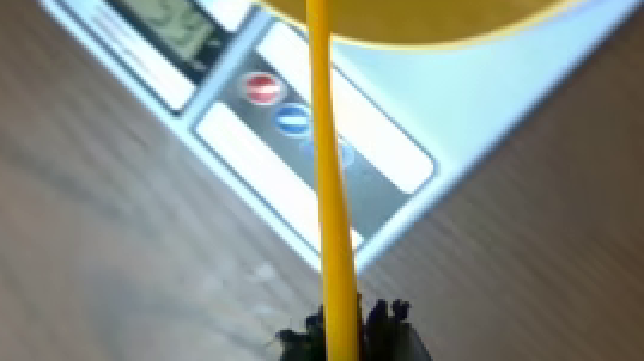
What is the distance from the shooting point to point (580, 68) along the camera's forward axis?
227 mm

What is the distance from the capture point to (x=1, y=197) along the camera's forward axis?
12.47 inches

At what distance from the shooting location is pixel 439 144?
0.226 meters

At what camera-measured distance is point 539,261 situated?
9.84 inches

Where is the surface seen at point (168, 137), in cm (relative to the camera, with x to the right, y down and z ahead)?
(-5.5, -1.6, 28.2)

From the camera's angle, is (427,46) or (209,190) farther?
(209,190)

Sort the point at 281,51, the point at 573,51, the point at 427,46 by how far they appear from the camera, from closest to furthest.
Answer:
the point at 427,46, the point at 573,51, the point at 281,51

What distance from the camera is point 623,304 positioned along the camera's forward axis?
24.6 cm

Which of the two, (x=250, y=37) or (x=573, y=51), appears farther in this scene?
(x=250, y=37)

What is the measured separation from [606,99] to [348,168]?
0.080m

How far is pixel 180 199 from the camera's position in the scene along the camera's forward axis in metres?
0.289

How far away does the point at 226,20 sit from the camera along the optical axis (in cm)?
23.9

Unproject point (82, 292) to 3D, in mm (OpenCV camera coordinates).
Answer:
(-96, 45, 318)

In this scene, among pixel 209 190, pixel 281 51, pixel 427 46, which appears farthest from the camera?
pixel 209 190

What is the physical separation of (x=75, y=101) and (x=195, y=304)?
8.9 cm

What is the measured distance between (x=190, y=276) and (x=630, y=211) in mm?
158

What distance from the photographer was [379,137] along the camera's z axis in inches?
9.16

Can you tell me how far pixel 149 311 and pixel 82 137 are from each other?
0.073 meters

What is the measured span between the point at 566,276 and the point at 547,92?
2.36 inches

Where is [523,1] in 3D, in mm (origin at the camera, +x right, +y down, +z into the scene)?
(42, -37, 157)

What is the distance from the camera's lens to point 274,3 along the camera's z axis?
0.544ft
